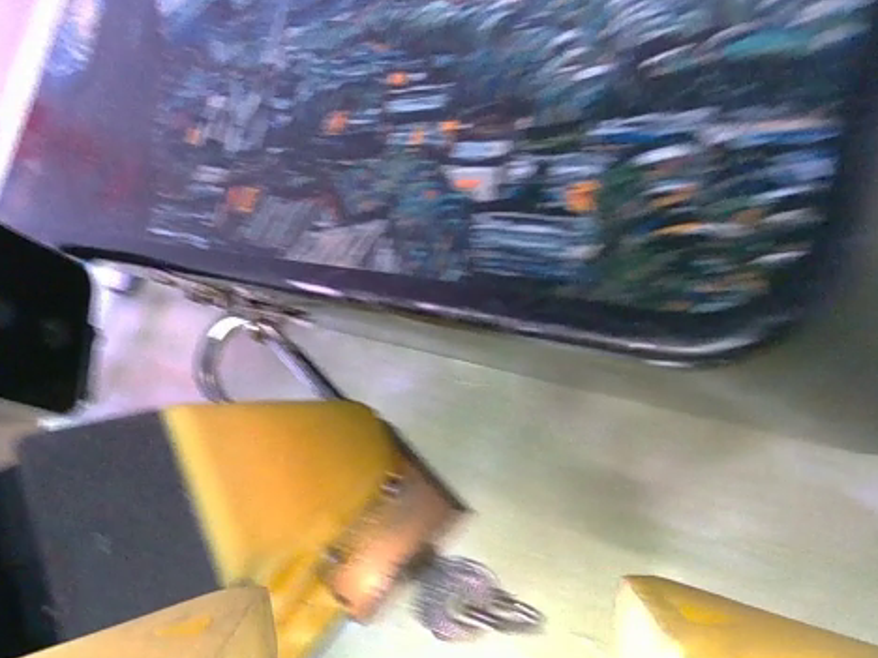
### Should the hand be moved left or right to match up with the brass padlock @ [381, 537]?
Left

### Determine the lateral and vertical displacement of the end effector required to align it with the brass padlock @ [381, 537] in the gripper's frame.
Left by 11 mm; down by 21 mm

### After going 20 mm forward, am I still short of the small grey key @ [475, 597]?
Yes

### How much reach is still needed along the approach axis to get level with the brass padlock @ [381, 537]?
Roughly 40 mm

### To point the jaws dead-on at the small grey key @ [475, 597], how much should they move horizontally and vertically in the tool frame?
Right by 7 mm; down by 33 mm

